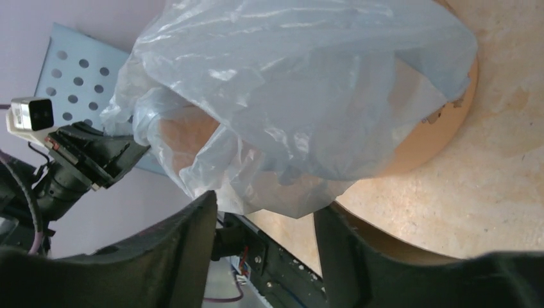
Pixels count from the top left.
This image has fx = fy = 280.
(1) Depth difference? pixel (113, 169) vs. pixel (481, 163). [mm] Number only.
Solution: 133
(2) quick q: pixel (276, 111) under 69 mm from the cam?
Solution: no
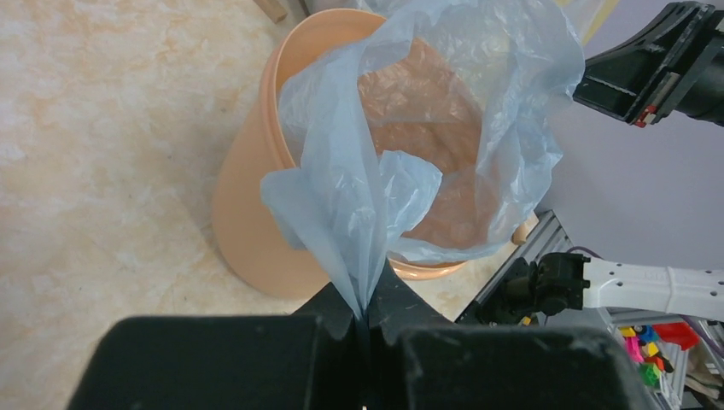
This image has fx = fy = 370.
(3) Depth difference? pixel (598, 184) vs. pixel (119, 99). [mm] Number only.
Solution: 385
(4) quick q: pixel (214, 226) under 300 mm from the cam?
Solution: no
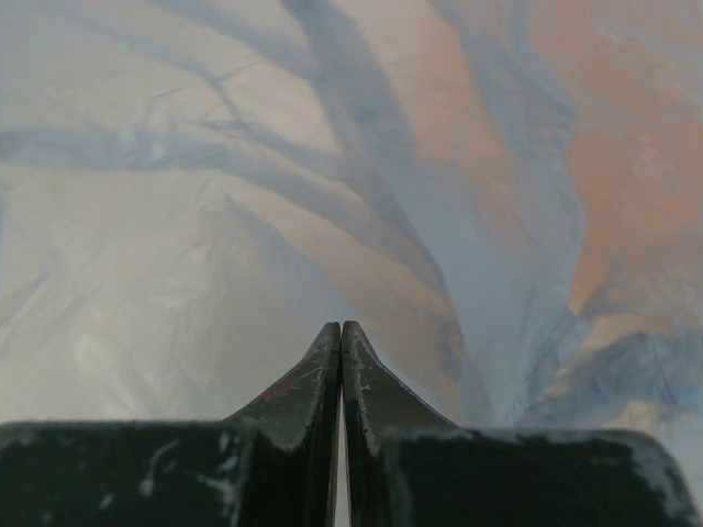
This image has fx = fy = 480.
(5) quick q: pixel (157, 393) under 500 mm from the cam?
Solution: yes
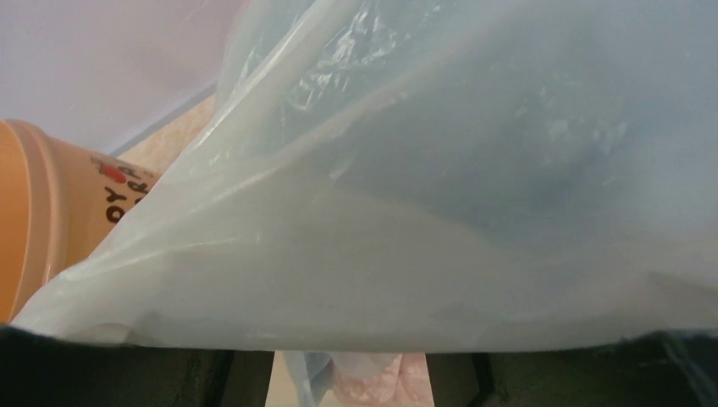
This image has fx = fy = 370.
(6) quick q: pixel (185, 60) under 1000 mm from the cam?
Solution: yes
